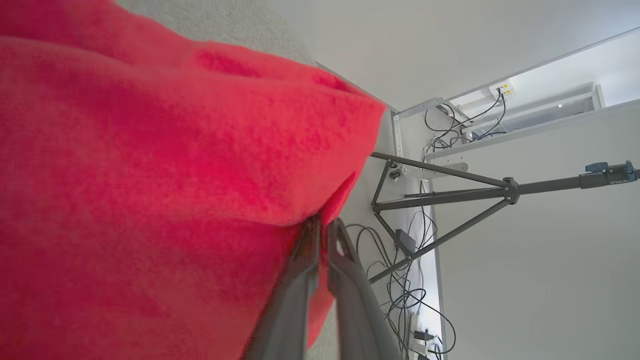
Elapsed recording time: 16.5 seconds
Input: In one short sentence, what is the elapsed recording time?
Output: The elapsed recording time is 16.5 seconds.
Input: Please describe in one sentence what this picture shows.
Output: A gripper is positioned at a piece of red fabric, with a black tripod stand, tangled cables and pale panels in the background.
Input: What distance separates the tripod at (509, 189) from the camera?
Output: Approximately 594 mm.
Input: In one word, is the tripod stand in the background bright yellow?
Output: Black
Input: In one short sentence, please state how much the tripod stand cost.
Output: The price of the tripod stand cannot be determined from the photo.
